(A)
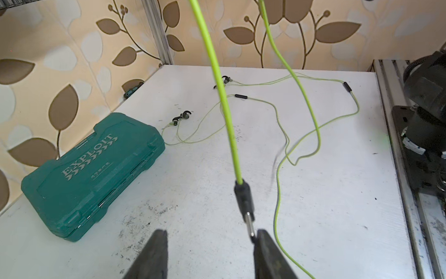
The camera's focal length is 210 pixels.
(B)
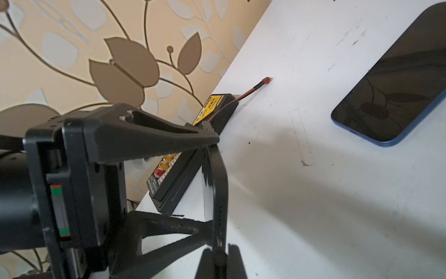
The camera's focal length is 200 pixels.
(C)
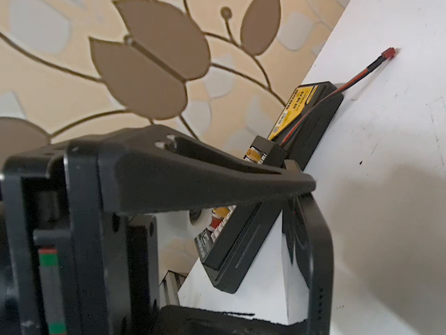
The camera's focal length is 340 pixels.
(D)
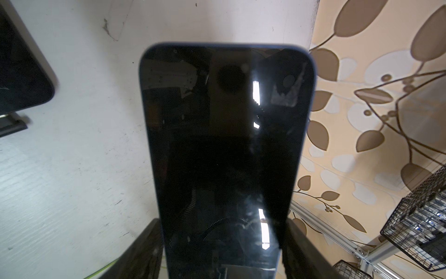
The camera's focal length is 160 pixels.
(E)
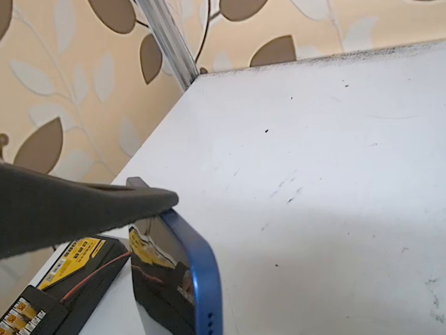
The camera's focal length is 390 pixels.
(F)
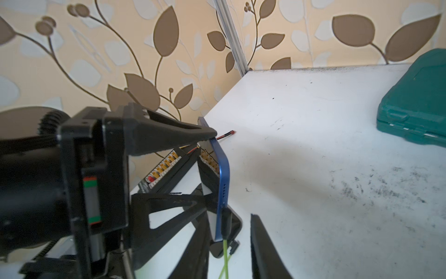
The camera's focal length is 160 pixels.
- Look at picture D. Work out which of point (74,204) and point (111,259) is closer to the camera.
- Point (74,204).
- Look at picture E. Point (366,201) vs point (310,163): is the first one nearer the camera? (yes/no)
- Yes.
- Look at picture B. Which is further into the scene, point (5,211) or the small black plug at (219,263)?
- Point (5,211).
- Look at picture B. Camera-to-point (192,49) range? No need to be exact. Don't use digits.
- Twenty-two inches.
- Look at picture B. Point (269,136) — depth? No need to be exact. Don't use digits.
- Eleven inches.
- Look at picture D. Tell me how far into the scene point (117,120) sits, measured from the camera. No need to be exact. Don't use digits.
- Six inches.
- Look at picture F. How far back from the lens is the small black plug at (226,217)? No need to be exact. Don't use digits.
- Five inches.
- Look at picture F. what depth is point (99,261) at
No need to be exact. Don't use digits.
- Five inches.
